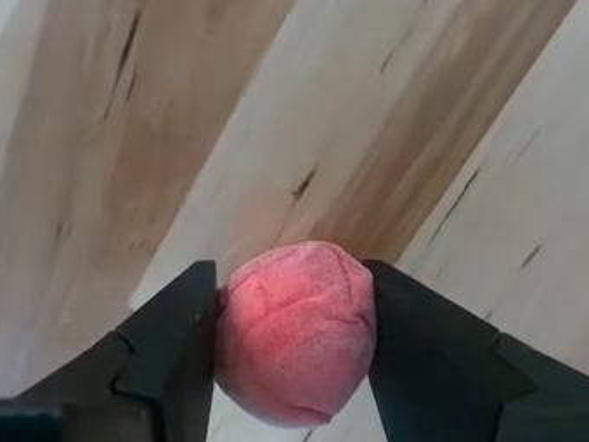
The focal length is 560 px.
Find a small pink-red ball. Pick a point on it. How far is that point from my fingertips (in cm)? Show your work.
Where the fingertips would meet: pixel (299, 290), depth ≈ 11.0 cm
Small pink-red ball: pixel (293, 330), depth ≈ 9.0 cm
Forward = object depth − fingertip depth = 9.0 − 11.0 = -2.0 cm
Right of the fingertips ≈ -0.3 cm
Down from the fingertips ≈ 0.3 cm
Distance = √(forward² + right² + down²) = √((-2.0)² + (-0.3)² + 0.3²) = 2.0 cm
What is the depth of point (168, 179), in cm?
11.1
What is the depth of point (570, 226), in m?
0.115
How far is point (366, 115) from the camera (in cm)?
10.7
